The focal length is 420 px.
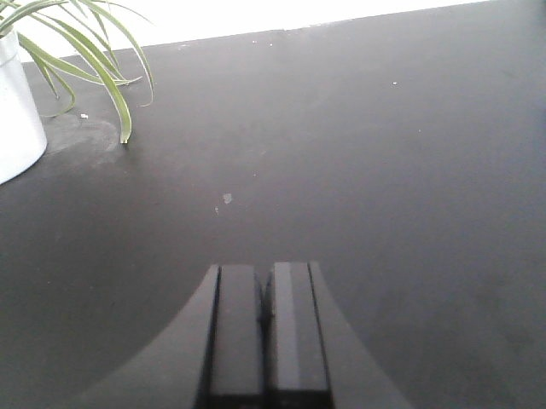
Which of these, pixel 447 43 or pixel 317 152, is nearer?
pixel 317 152

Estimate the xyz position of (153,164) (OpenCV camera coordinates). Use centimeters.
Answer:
(-11.6, -2.2, 43.5)

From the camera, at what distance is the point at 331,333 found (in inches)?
3.41

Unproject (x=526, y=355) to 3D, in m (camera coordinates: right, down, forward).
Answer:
(0.138, 0.090, 0.222)

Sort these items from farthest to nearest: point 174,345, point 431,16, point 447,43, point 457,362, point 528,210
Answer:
point 431,16, point 447,43, point 528,210, point 457,362, point 174,345

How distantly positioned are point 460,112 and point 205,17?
0.504m

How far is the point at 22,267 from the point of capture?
0.332 meters

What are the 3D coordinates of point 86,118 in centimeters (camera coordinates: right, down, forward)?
(-23.4, -8.9, 55.1)

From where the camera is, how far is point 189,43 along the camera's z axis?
762 millimetres

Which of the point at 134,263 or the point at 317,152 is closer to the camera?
the point at 134,263

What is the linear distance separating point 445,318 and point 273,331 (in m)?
0.193

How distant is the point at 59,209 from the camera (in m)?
0.392

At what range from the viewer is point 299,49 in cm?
65.7

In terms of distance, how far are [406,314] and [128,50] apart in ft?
2.293

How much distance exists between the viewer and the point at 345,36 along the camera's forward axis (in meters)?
0.675

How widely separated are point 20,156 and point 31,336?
239mm

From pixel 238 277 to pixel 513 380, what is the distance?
185 millimetres

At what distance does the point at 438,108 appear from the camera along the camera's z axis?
17.60 inches

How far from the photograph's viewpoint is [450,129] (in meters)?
0.409

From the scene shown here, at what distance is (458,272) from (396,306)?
0.050 m

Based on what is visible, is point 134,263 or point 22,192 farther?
point 22,192

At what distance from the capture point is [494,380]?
0.215 meters

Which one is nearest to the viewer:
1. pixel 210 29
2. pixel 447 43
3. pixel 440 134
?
pixel 440 134
